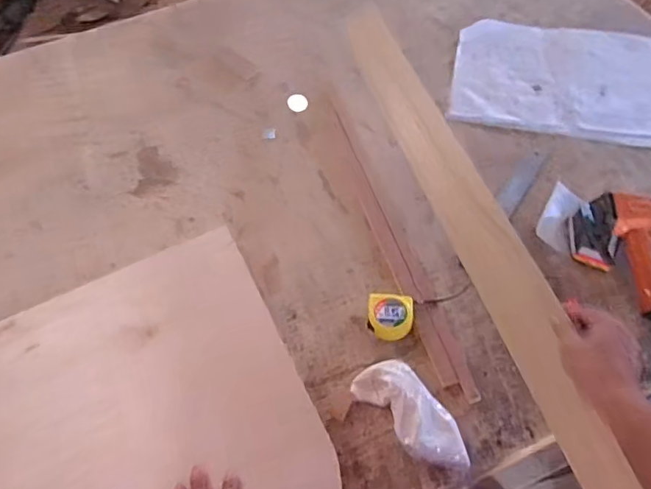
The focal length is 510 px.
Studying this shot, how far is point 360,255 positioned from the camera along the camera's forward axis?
2.747 ft

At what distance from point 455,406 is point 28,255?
739mm

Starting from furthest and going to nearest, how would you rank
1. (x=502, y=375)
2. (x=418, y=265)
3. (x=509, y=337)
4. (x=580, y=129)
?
(x=580, y=129) → (x=418, y=265) → (x=502, y=375) → (x=509, y=337)

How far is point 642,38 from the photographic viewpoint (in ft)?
3.386

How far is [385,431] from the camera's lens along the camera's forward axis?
0.694 metres

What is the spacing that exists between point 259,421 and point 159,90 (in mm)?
709

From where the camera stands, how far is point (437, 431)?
66.3 cm

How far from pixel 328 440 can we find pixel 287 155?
52.5 cm

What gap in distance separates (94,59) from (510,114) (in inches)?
34.37

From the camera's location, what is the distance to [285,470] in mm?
661

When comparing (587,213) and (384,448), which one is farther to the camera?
(587,213)

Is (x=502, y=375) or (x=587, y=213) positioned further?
(x=587, y=213)

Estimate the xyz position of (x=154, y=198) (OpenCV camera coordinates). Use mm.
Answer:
(-310, -83, 922)

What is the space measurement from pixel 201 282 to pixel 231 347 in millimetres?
110

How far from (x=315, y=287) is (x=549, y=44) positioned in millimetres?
716

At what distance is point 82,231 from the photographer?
0.893 m

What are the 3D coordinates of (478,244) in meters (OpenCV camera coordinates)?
(0.211, 0.001, 0.703)

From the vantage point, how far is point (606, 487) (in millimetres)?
564

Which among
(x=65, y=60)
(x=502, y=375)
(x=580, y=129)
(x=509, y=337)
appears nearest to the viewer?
(x=509, y=337)

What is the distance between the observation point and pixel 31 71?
1.088 metres

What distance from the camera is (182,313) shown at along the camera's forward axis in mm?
748

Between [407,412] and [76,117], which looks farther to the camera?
[76,117]

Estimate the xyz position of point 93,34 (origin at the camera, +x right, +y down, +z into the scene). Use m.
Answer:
(-0.527, -0.478, 1.159)
